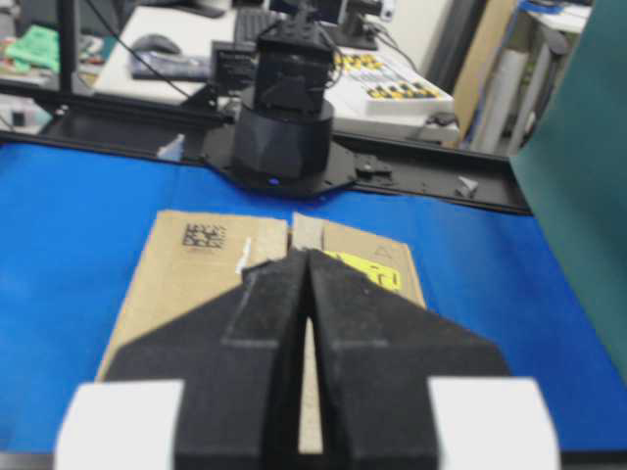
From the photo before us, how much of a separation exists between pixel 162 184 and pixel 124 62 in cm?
52.4

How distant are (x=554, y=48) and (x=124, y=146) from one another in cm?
166.1

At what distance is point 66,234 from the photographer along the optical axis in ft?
2.109

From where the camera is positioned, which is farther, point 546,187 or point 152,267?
point 546,187

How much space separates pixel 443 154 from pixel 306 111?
0.961 ft

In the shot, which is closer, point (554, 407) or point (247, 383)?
point (247, 383)

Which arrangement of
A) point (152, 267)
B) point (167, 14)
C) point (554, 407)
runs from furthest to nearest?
point (167, 14) > point (554, 407) > point (152, 267)

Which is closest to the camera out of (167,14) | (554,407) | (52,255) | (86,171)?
(554,407)

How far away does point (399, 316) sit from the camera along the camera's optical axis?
0.360 ft

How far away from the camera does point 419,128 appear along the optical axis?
3.987ft

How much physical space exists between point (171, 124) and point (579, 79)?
0.551 m

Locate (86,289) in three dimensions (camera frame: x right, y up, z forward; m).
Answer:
(-0.202, -0.041, 0.575)

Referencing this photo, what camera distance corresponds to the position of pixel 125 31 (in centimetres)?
139.0

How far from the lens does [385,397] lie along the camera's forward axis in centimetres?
8.4

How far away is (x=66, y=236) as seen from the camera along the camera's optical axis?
0.641m

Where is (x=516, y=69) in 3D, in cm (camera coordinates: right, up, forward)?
(82.6, 69.6, 253.6)

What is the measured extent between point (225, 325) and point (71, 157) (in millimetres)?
750

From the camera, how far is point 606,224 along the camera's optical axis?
666mm

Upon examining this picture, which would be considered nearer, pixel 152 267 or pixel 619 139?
pixel 152 267

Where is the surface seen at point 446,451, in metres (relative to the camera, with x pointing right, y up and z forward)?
(0.017, -0.026, 0.079)

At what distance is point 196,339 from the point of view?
3.98 inches

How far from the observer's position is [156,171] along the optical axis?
78.9cm

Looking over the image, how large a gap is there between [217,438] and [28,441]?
1.337ft
